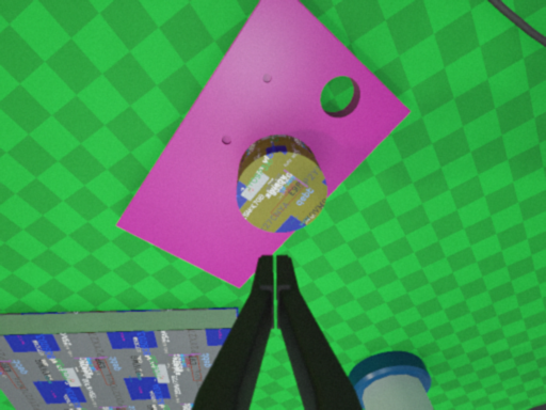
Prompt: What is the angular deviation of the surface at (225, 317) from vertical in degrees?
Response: 0

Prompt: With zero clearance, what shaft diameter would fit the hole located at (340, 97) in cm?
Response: 2.4

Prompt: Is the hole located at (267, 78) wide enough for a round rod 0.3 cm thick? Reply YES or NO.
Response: YES

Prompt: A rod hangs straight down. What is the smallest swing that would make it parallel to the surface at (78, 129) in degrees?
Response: 90

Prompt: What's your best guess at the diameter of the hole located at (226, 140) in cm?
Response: 0.6

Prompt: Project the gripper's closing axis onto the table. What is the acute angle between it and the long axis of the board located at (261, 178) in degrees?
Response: 51

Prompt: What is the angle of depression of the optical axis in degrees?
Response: 59

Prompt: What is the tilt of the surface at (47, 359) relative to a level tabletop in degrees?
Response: 0

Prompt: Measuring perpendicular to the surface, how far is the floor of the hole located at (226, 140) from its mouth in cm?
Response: 0.3

